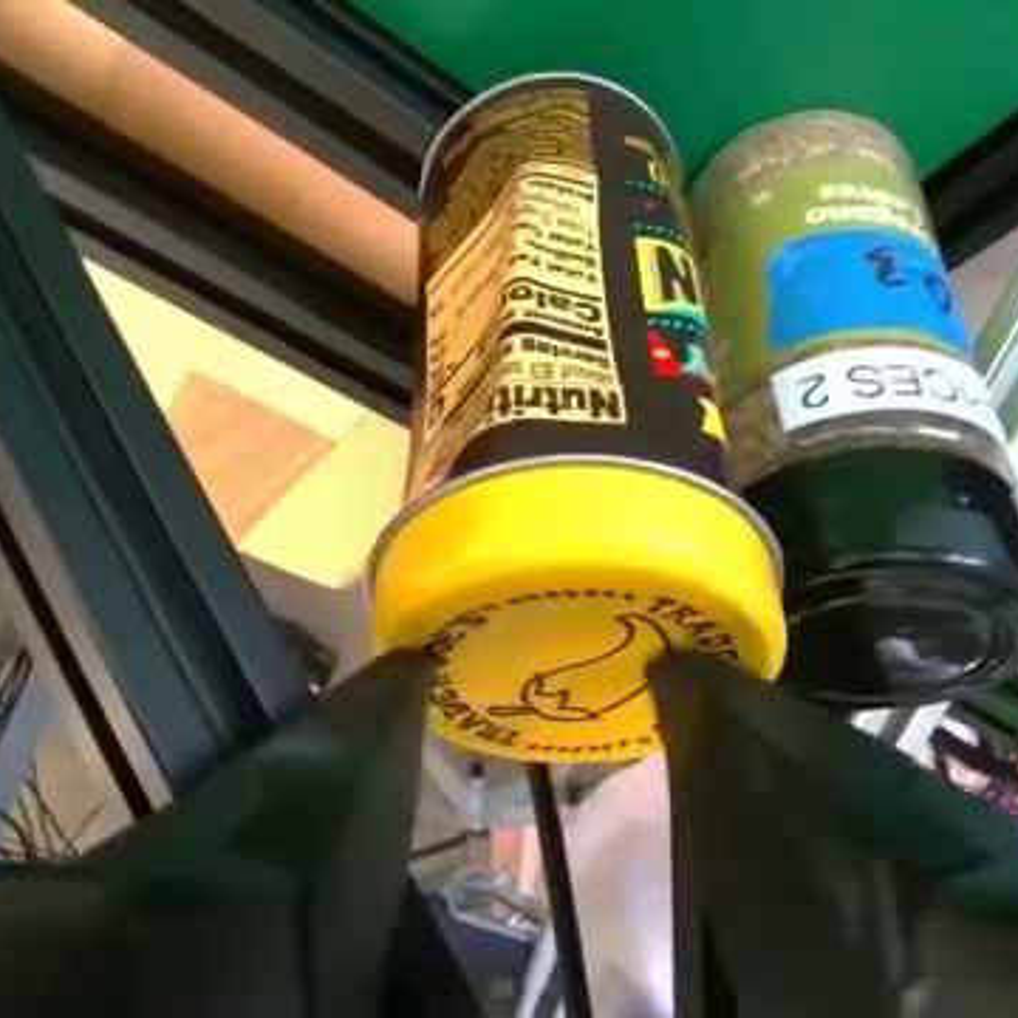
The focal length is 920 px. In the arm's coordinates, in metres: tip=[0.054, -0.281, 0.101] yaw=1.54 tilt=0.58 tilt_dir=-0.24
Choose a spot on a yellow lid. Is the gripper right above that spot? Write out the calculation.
Yellow lid: pixel (578, 665)
Spot straight below the gripper: (514, 677)
Offset right in the picture ≈ 0.007 m
Offset up in the picture ≈ 0.005 m
Picture right, in the arm's axes = (cos(yaw), sin(yaw)) = (cos(1.54), sin(1.54)) = (0.031, 1.000)
Picture up, in the arm's axes = (-sin(yaw), cos(yaw)) = (-1.000, 0.031)
Move = offset right × picture right + offset up × picture up = 0.007 × (0.031, 1.000) + 0.005 × (-1.000, 0.031) = (-0.005, 0.007) m
New position = tip + move = (0.054, -0.281) + (-0.005, 0.007) = (0.049, -0.274) m
Distance to move = √((-0.005)² + 0.007²) = 0.009 m
Lined up (within 0.02 m)? 0.009 < 0.02, so yes
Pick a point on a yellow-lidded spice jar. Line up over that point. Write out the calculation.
Yellow-lidded spice jar: pixel (569, 400)
Spot straight below the gripper: (514, 677)
Offset right in the picture ≈ 0.002 m
Offset up in the picture ≈ 0.023 m
Picture right, in the arm's axes = (cos(yaw), sin(yaw)) = (cos(1.54), sin(1.54)) = (0.031, 1.000)
Picture up, in the arm's axes = (-sin(yaw), cos(yaw)) = (-1.000, 0.031)
Move = offset right × picture right + offset up × picture up = 0.002 × (0.031, 1.000) + 0.023 × (-1.000, 0.031) = (-0.023, 0.003) m
New position = tip + move = (0.054, -0.281) + (-0.023, 0.003) = (0.031, -0.278) m
Distance to move = √((-0.023)² + 0.003²) = 0.023 m
Lined up to begin with (within 0.02 m)? 0.023 ≥ 0.02, so no
